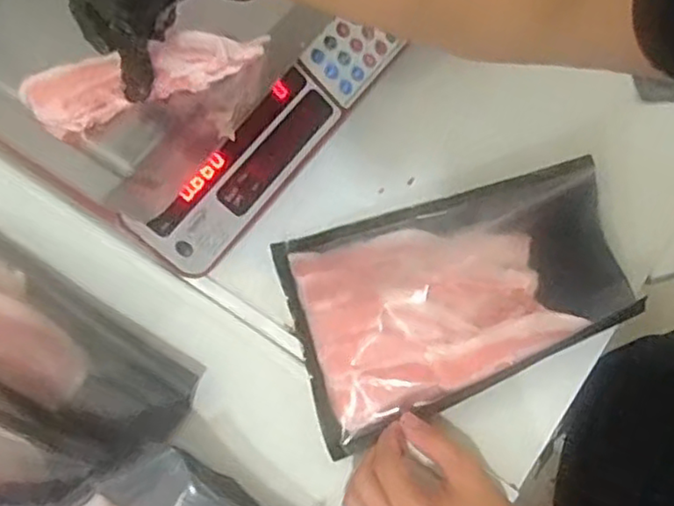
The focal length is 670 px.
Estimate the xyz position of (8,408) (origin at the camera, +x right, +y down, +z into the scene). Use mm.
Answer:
(-228, 112, 519)

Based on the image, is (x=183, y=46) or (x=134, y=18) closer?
(x=134, y=18)

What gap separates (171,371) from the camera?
0.563m

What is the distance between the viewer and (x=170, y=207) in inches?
22.92

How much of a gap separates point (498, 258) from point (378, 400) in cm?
16.5

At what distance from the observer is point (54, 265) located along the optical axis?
64.7cm

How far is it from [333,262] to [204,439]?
18.1cm

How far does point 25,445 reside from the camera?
1.650 ft

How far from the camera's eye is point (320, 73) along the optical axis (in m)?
0.641

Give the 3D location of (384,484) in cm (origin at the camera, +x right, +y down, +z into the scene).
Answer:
(3.5, 16.6, 47.4)

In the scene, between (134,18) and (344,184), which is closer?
(134,18)

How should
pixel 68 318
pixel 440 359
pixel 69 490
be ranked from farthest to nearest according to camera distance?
pixel 68 318 > pixel 440 359 > pixel 69 490

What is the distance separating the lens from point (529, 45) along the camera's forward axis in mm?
434

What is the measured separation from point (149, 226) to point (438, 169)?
26.1 cm

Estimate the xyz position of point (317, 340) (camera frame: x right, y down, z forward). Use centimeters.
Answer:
(-1.4, 7.4, 57.2)

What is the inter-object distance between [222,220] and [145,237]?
63 millimetres

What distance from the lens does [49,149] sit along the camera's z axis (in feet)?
1.874

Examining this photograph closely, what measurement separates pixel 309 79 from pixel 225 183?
123mm

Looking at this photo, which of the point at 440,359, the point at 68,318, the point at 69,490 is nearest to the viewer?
the point at 69,490

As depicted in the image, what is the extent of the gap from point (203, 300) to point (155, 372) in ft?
0.266

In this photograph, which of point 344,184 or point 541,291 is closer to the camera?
point 541,291

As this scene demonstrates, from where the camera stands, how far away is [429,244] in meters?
0.600

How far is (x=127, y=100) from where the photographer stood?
22.37 inches
